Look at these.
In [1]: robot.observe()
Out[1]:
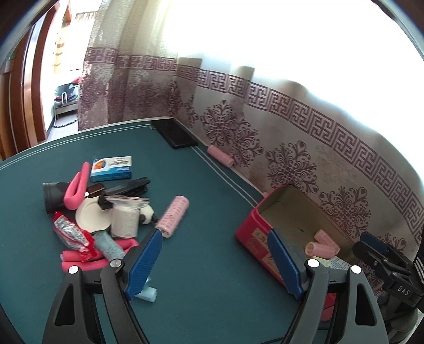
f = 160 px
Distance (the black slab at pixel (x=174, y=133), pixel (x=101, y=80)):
29.3 centimetres
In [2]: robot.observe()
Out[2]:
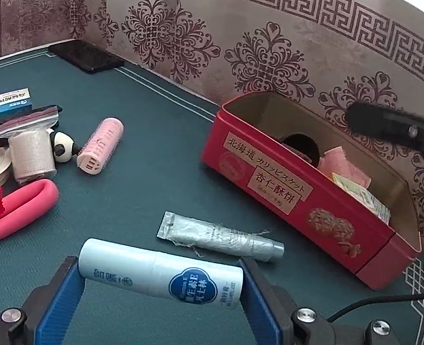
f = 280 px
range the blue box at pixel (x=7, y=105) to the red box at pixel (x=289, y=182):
33.0 centimetres
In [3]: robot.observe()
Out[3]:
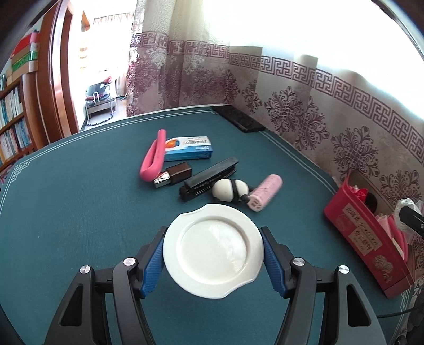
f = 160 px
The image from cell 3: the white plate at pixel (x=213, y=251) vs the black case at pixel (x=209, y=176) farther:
the black case
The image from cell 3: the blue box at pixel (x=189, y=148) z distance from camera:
27.4 centimetres
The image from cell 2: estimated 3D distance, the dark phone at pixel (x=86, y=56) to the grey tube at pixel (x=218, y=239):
41.6 centimetres
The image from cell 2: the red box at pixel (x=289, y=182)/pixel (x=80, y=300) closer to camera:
pixel (x=80, y=300)
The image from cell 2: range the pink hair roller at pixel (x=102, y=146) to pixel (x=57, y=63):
29.2 centimetres
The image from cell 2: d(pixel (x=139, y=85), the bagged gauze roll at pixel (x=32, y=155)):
24.9 centimetres
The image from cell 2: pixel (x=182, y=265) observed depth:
10.4 centimetres
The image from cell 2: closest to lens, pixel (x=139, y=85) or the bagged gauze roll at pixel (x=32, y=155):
the bagged gauze roll at pixel (x=32, y=155)
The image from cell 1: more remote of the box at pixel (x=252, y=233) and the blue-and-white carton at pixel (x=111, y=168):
the blue-and-white carton
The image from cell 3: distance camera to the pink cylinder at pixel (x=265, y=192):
21.6 centimetres
